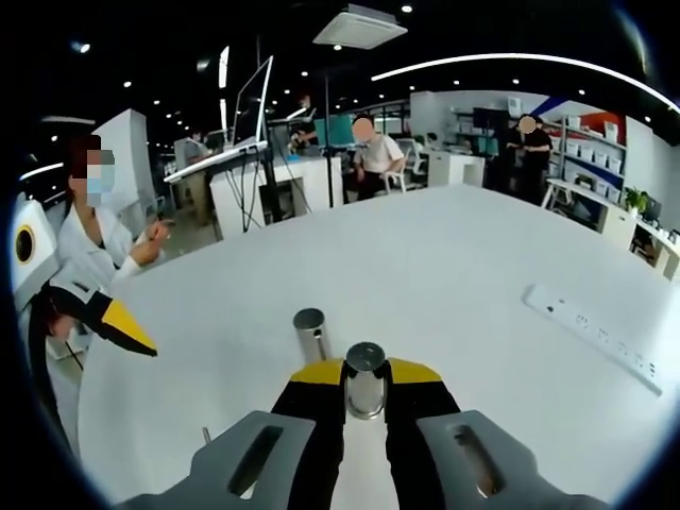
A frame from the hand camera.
Input: Give a pixel on the gripped pin, and its distance along the optical axis in inches. (Use None if it's out of view.)
Output: 363,378, 4.1 inches
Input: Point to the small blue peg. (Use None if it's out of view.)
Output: None
